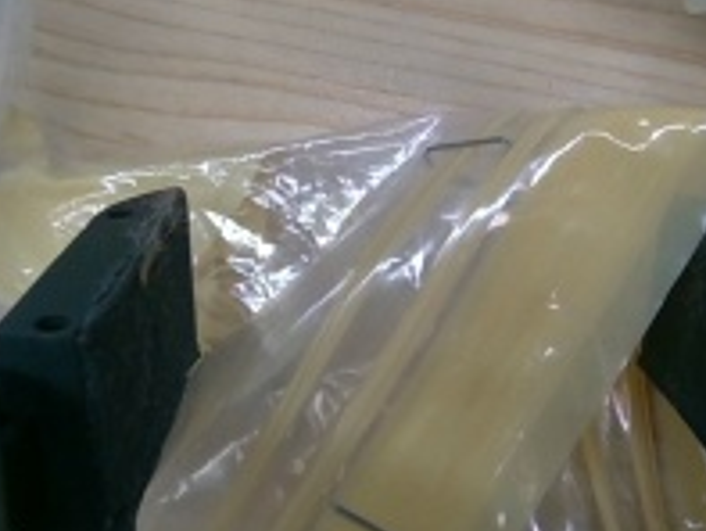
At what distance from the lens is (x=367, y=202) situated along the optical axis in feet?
0.342

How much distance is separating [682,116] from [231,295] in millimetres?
63

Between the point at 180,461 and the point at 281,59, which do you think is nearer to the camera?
the point at 180,461

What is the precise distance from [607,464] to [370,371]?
0.092 feet

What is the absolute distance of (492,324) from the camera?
3.60 inches

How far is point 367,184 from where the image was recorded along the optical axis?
0.106m

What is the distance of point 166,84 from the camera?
13.3cm

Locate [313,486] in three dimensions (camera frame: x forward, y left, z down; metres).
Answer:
(0.088, 0.004, 0.024)

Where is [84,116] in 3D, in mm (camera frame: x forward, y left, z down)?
(132, 46, -26)

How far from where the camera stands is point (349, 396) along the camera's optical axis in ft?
0.302

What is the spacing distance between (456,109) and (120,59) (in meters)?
0.060

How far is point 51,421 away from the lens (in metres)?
0.067

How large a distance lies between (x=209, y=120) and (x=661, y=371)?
80 millimetres

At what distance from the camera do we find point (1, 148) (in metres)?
0.115

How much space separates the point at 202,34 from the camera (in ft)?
0.448

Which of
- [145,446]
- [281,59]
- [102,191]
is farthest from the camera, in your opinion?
[281,59]

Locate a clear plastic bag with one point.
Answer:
(460, 331)

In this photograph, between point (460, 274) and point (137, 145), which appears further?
point (137, 145)
